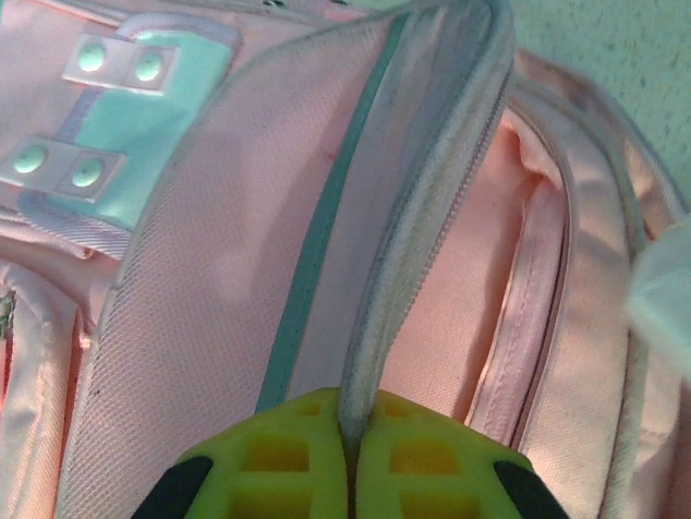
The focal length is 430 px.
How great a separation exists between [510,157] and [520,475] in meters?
0.118

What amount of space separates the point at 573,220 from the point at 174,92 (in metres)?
0.168

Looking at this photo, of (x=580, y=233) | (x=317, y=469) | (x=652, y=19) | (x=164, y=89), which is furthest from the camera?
(x=652, y=19)

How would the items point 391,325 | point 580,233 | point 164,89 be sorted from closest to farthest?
point 391,325 < point 580,233 < point 164,89

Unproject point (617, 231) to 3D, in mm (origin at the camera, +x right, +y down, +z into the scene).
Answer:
(91, -9, 140)

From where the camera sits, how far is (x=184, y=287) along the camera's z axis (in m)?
0.140

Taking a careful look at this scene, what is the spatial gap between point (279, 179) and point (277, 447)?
3.88 inches

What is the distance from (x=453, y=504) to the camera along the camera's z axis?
58 mm

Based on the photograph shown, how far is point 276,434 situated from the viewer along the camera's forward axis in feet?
0.234

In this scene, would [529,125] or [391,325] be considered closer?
[391,325]

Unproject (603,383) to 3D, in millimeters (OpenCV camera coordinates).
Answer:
(81, 39, 133)

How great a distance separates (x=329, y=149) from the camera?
0.147 metres

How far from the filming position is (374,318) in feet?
0.264

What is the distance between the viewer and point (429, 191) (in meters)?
0.085

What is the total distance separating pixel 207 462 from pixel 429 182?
0.207 ft

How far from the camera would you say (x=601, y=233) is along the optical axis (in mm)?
139

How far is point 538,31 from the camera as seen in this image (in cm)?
28.1

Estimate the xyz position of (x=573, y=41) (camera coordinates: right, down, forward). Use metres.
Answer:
(0.149, -0.142, 0.274)

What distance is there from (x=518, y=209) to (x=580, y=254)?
25 millimetres

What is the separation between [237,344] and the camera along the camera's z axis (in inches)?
5.34

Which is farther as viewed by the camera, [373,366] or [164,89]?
[164,89]

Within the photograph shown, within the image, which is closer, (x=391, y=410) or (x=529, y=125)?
(x=391, y=410)

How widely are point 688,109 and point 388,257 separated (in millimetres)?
268
